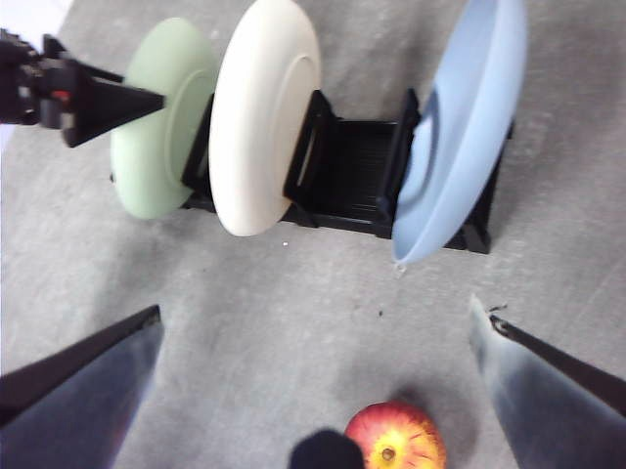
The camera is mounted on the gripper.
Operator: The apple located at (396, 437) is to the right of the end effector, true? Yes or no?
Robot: yes
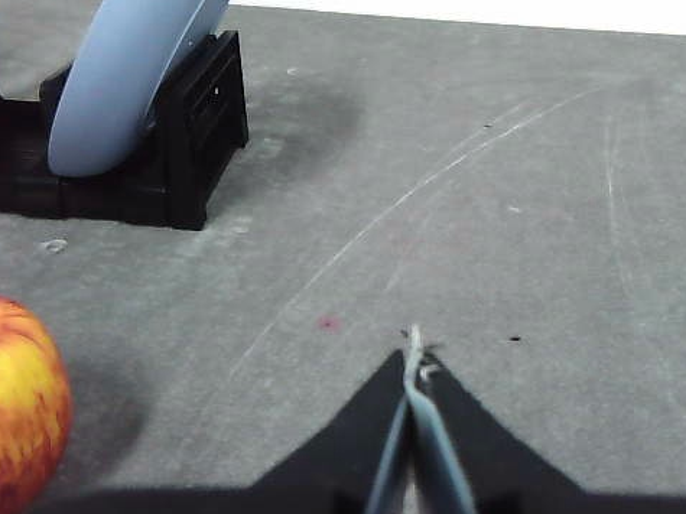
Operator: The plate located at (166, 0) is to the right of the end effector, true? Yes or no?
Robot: no
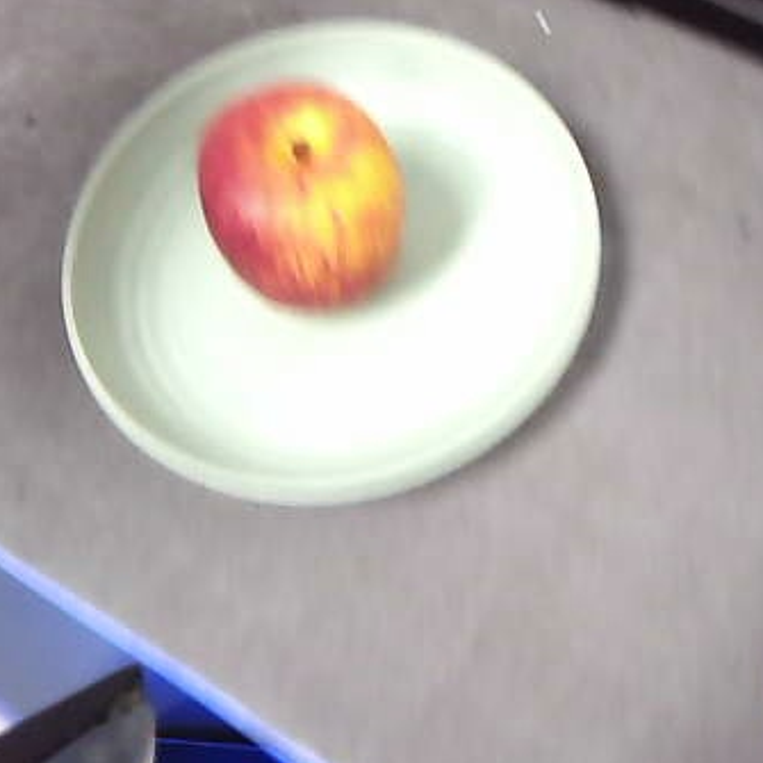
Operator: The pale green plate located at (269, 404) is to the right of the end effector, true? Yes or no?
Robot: no
